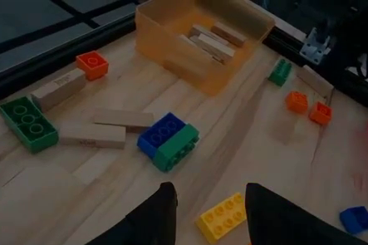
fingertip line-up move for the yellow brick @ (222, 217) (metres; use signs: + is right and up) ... [0.03, -0.12]
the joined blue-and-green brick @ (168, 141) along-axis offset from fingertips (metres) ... 0.21
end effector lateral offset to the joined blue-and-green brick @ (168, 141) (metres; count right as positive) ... -0.04
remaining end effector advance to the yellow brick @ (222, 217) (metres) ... 0.16
